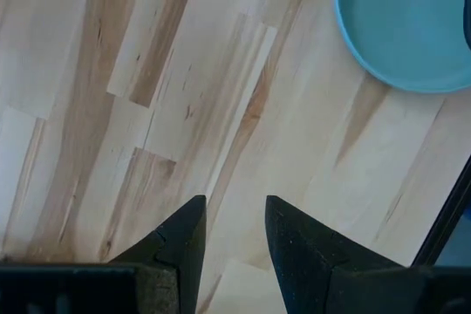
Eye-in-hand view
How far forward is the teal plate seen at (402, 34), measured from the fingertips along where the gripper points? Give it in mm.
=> Approx. 190 mm.
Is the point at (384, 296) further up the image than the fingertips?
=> No.
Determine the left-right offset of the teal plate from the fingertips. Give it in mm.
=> About 165 mm right.
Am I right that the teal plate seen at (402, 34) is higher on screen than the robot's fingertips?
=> Yes.
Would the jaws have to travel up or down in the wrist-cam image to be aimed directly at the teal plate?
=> The answer is up.
